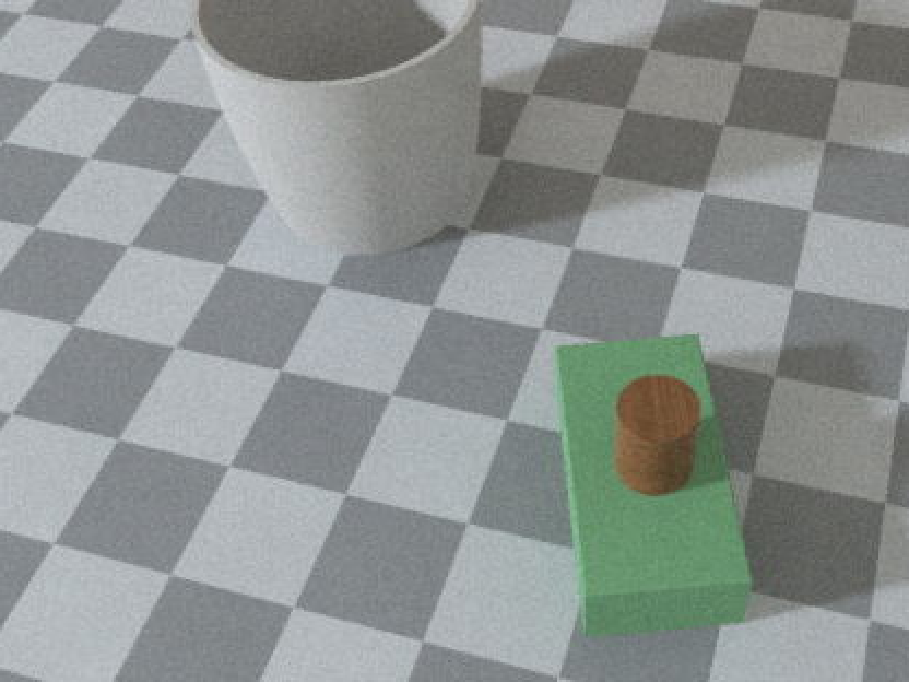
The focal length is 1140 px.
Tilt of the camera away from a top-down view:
40 deg
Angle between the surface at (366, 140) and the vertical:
4 deg
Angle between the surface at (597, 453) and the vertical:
90 deg
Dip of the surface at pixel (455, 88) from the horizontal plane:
87 deg
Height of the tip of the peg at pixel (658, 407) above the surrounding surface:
2.2 centimeters
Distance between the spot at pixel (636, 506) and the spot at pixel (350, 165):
12.0 centimeters
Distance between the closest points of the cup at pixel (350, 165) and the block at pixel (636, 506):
6.5 centimeters
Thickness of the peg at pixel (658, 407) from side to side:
1.8 centimeters
